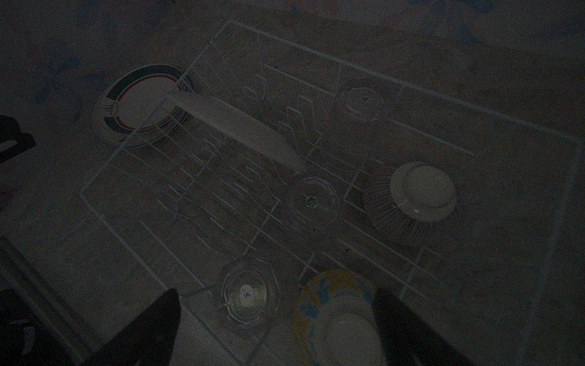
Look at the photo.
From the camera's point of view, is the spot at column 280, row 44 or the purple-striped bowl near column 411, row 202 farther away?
spot at column 280, row 44

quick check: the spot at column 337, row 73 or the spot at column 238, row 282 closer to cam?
spot at column 238, row 282

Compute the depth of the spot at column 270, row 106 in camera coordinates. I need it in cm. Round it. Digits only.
41

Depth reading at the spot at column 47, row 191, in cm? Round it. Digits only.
43

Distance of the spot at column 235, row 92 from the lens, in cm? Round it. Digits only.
44

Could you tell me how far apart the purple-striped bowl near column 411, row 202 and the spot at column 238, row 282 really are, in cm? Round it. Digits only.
20

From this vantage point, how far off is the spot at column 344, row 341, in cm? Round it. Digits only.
20

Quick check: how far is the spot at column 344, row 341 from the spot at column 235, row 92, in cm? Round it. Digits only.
43

